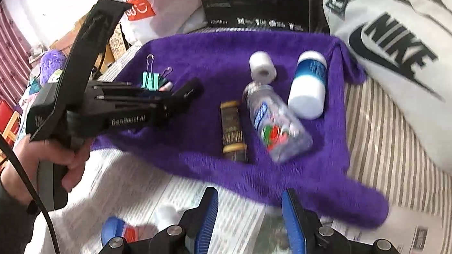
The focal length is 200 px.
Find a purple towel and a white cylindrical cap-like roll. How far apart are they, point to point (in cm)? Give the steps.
Purple towel: pixel (316, 181), depth ≈ 12.7 cm
White cylindrical cap-like roll: pixel (263, 69), depth ≈ 21.6 cm
Difference across the image ≈ 11.4 cm
Depth difference = 21.6 - 12.7 = 8.9 cm
Distance = sqrt(difference across the image^2 + depth difference^2) = sqrt(11.4^2 + 8.9^2) = 14.5 cm
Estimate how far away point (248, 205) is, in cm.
16.3
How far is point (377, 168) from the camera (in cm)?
16.2
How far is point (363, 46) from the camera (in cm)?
19.2
